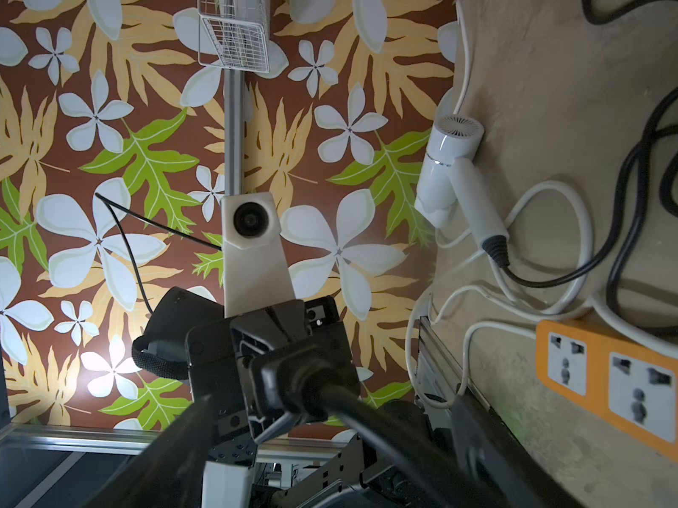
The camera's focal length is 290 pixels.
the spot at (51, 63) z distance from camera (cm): 53
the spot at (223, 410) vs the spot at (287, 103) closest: spot at (223, 410)
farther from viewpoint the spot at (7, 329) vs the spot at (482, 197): spot at (7, 329)
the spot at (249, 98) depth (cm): 55
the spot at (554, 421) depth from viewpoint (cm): 26
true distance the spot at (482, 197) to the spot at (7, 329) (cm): 97
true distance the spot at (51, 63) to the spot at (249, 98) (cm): 38
